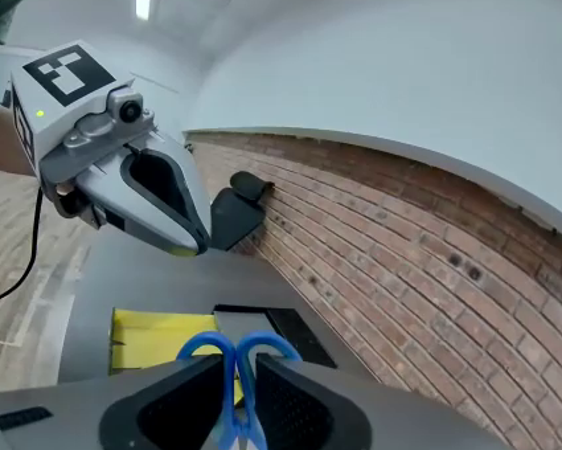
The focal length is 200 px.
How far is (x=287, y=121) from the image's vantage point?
1022mm

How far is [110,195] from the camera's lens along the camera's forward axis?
10.6 centimetres

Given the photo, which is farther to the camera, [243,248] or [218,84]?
[218,84]

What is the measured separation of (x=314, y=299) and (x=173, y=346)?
595 millimetres

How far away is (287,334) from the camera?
416mm

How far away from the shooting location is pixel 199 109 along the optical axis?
2703mm

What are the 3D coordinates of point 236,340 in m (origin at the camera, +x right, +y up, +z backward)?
(-0.081, -0.223, -0.338)

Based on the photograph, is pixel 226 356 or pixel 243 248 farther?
pixel 243 248

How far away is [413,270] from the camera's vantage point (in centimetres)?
57.6

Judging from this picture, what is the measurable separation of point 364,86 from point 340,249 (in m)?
0.646

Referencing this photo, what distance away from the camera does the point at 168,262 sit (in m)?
0.554

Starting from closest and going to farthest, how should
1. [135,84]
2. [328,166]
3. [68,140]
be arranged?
[68,140] → [328,166] → [135,84]

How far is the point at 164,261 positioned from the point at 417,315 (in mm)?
793

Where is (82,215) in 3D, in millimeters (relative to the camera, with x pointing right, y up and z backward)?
(-179, 17, -131)

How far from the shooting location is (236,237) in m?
1.014

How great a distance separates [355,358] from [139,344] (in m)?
0.639

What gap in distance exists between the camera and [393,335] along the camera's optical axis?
1.789ft

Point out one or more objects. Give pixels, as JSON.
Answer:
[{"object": "scissors", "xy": [241, 409]}]
